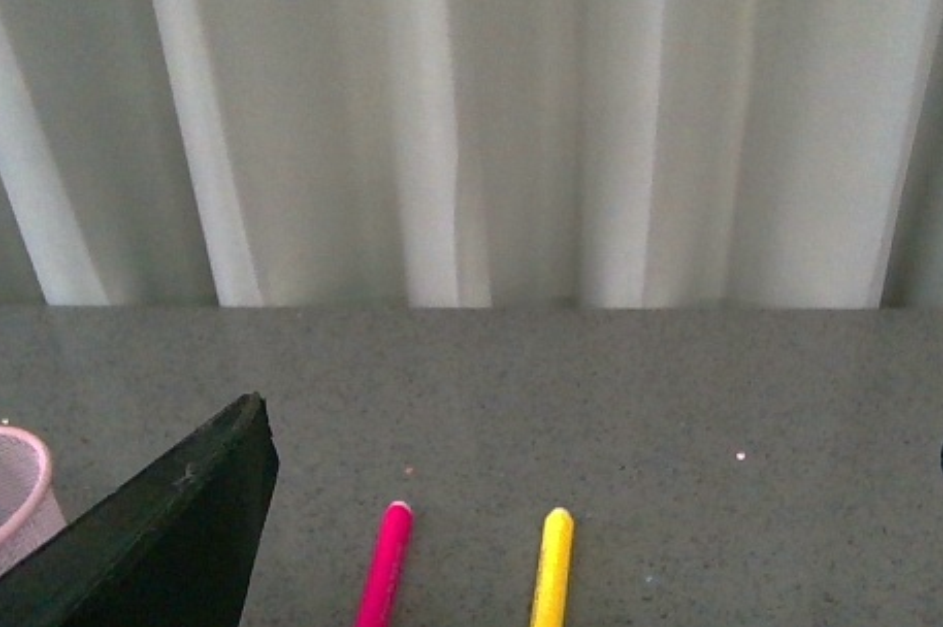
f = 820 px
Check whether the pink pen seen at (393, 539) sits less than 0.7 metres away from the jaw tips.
Yes.

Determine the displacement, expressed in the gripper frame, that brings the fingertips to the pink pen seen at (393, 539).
Left by 0.081 metres; down by 0.286 metres; forward by 0.220 metres.

